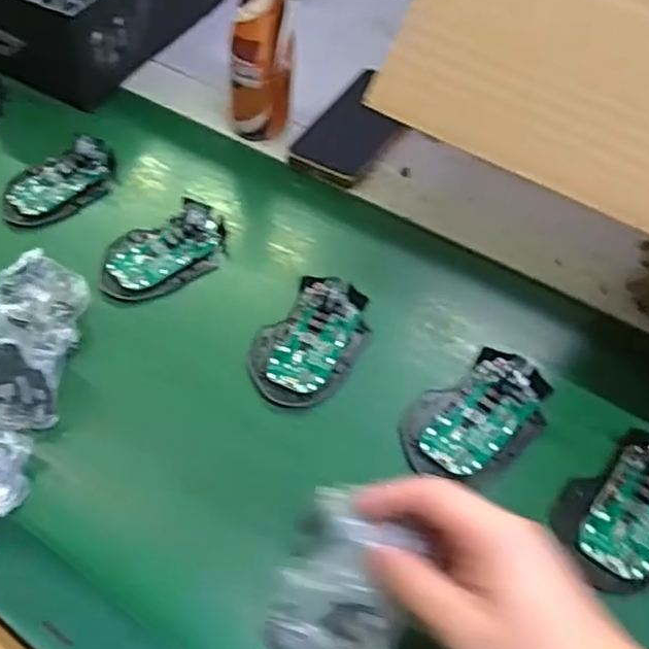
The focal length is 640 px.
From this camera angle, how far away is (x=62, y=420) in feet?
1.487

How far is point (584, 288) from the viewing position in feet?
1.890

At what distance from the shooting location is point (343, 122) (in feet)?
2.114

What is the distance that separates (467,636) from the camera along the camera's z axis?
0.302 m

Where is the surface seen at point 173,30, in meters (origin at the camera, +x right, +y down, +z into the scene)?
(-0.164, -0.297, 0.716)

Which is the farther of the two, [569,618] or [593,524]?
[593,524]

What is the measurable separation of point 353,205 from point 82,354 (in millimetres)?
276

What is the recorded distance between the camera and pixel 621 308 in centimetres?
56.1

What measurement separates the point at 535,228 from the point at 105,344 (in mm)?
369

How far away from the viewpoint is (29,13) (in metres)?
0.601

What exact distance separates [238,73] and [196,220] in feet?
0.464

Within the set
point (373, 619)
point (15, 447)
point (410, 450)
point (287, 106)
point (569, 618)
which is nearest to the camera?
point (569, 618)

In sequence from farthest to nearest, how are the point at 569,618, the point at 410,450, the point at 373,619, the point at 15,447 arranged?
1. the point at 410,450
2. the point at 15,447
3. the point at 373,619
4. the point at 569,618

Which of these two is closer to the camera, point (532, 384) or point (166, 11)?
point (532, 384)

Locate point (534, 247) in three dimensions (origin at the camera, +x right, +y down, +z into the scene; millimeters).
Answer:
(165, -55, 596)

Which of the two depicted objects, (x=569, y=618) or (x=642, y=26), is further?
(x=642, y=26)

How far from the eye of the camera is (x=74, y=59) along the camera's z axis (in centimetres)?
60.8

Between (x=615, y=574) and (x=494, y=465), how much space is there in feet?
0.315

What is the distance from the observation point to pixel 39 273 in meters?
0.492

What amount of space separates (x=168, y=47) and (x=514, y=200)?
1.270ft

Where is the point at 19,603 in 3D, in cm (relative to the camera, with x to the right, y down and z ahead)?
(-19.9, 18.1, 36.7)

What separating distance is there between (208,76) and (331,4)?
165mm

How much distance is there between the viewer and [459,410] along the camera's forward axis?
1.566 feet
